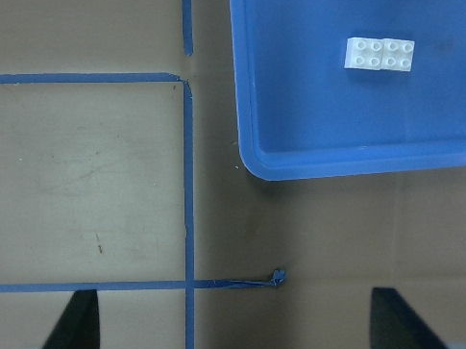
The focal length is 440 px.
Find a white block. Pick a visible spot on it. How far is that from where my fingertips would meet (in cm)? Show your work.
Where the fingertips would meet: at (236, 293), depth ≈ 16.0 cm
White block: at (365, 52), depth ≈ 46.6 cm
Forward = object depth - fingertip depth = 46.6 - 16.0 = 30.6 cm
Right of the fingertips ≈ 15.8 cm
Down from the fingertips ≈ -14.1 cm
Distance = √(forward² + right² + down²) = √(30.6² + 15.8² + (-14.1)²) = 37.2 cm
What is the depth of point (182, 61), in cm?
48.4
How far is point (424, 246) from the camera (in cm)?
51.7
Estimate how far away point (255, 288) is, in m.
0.519
